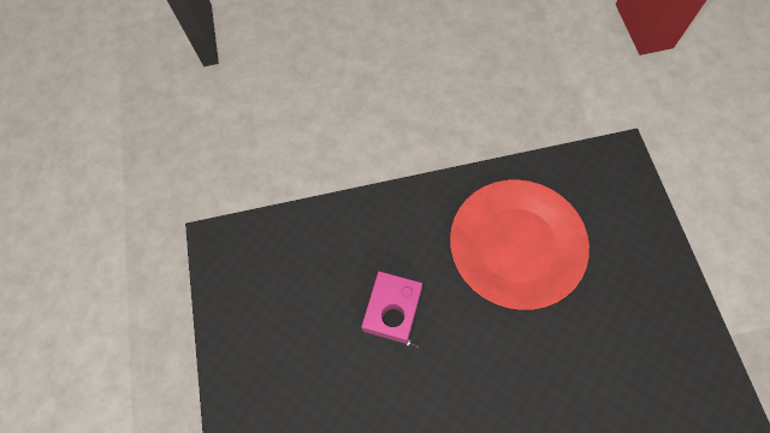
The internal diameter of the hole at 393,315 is 0.043 m.
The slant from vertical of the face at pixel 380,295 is 90 degrees.
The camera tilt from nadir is 22 degrees.
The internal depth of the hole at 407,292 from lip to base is 0.005 m.
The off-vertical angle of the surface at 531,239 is 90 degrees.
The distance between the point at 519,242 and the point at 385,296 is 0.290 m.
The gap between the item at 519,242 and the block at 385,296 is 0.076 m.
